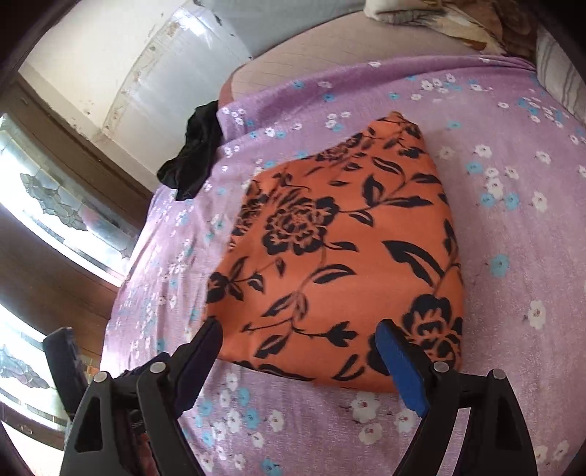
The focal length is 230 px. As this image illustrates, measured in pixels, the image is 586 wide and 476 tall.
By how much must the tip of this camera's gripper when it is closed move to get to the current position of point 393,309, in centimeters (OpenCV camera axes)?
(6.1, -0.3, 0.4)

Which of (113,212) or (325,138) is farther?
(113,212)

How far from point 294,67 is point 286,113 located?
0.123 m

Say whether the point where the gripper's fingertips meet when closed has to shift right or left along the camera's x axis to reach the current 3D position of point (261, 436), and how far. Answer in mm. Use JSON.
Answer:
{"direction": "left", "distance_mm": 35}

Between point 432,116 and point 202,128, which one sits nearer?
point 432,116

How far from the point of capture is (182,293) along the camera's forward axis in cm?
35.7

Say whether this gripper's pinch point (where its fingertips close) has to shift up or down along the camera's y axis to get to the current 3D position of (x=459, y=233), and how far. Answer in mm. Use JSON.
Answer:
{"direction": "up", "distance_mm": 58}

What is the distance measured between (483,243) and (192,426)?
1.239ft

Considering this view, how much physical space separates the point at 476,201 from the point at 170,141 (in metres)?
1.369

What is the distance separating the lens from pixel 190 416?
21.2 cm

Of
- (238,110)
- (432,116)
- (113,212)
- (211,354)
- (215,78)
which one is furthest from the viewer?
(215,78)

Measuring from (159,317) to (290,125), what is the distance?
49.2cm

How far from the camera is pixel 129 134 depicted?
851mm

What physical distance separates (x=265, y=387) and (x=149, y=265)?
51.9cm

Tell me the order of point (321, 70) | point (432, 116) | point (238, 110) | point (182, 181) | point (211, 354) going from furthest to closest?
point (182, 181)
point (238, 110)
point (321, 70)
point (432, 116)
point (211, 354)

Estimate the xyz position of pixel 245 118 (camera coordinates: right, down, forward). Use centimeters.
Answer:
(-13.4, -36.4, 49.5)

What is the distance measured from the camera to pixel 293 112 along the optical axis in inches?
17.72

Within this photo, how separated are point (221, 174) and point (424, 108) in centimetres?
48.5

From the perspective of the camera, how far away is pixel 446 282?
123mm

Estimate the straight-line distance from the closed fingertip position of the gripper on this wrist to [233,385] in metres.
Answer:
0.145

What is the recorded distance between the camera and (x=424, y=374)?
0.066 m

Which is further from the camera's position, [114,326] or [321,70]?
[114,326]

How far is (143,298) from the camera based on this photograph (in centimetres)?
45.1

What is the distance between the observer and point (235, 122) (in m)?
0.515

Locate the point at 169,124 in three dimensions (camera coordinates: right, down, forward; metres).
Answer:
(-0.747, -0.780, 0.995)

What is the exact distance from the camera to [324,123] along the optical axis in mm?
392

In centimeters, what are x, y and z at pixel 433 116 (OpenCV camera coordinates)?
(21.8, -22.5, 25.8)
